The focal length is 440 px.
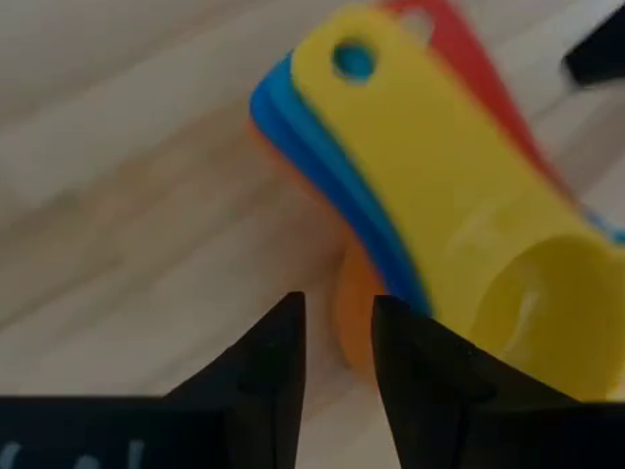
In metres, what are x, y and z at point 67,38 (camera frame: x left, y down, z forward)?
(0.070, -0.056, 0.124)

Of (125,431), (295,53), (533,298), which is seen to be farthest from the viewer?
(533,298)

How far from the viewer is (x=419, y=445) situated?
0.076m

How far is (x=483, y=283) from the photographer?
0.341 feet

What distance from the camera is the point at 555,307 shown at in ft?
0.458

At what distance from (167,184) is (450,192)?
8.7 centimetres

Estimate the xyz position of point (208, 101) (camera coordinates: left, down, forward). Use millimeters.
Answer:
(34, -43, 142)

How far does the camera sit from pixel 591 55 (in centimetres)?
12.2

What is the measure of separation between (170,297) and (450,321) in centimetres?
8.8

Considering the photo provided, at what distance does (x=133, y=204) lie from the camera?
13.6 centimetres

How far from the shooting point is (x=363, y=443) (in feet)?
0.601

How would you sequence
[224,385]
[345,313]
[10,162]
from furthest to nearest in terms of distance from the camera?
1. [345,313]
2. [10,162]
3. [224,385]

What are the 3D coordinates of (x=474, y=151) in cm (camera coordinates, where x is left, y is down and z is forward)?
(-3.7, -1.9, 10.2)

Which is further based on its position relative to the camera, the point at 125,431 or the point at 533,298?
the point at 533,298

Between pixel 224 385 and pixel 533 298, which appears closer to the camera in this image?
pixel 224 385

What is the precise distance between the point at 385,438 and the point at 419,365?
13.1 centimetres

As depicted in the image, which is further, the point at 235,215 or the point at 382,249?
the point at 235,215

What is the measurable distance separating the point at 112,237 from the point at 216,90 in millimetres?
57

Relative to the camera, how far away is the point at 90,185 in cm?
13.0

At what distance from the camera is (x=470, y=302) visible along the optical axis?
0.104 m

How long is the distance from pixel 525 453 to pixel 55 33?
0.146 meters

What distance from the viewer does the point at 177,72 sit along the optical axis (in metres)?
0.137

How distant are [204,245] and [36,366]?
61mm
